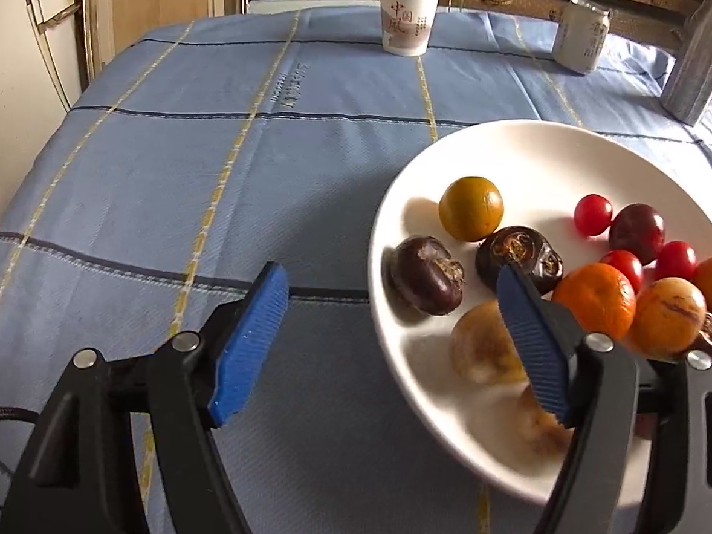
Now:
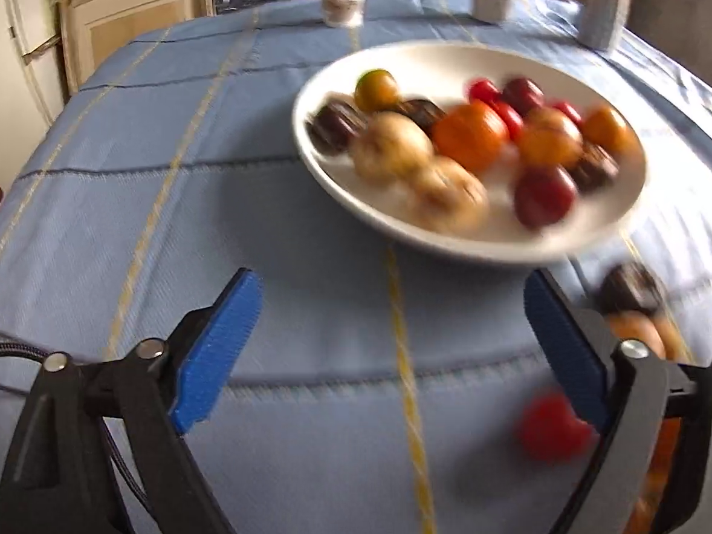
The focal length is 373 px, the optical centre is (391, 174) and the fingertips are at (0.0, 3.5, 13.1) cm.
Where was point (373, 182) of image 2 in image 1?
[471, 383]
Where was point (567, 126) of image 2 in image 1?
[695, 299]
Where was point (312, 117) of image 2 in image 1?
[391, 259]
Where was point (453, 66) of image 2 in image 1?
[554, 156]
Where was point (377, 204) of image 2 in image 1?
[473, 421]
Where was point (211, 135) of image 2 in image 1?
[236, 223]
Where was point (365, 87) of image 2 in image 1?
[461, 204]
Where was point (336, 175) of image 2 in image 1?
[419, 364]
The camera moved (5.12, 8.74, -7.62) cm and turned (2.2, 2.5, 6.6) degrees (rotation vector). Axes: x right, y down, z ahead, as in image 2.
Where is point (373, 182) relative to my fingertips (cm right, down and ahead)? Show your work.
In image 1: (471, 383)
Lens distortion: too large to triangulate
Depth by eye ≈ 21.3 cm
Right of the camera = (x - centre x) * depth / focal length = (373 - 391) * 21.3 / 373 = -1.0 cm
Down from the camera = (y - centre y) * depth / focal length = (182 - 174) * 21.3 / 373 = 0.5 cm
From the fingertips = (right, down, depth) - fingertips = (-1.0, 0.5, 21.3) - (0.0, 3.5, 13.1) = (-1.0, -3.0, 8.2) cm
Is that point where the fingertips would close? no
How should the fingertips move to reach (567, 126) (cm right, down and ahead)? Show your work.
In image 1: (695, 299)
Lens distortion: too large to triangulate
Depth by eye ≈ 21.8 cm
Right of the camera ≈ 11.2 cm
Down from the camera ≈ -3.1 cm
From the fingertips = (right, down, depth) - fingertips = (11.2, -3.1, 21.8) - (0.0, 3.5, 13.1) = (11.2, -6.6, 8.7) cm
Is that point where the fingertips would close? no
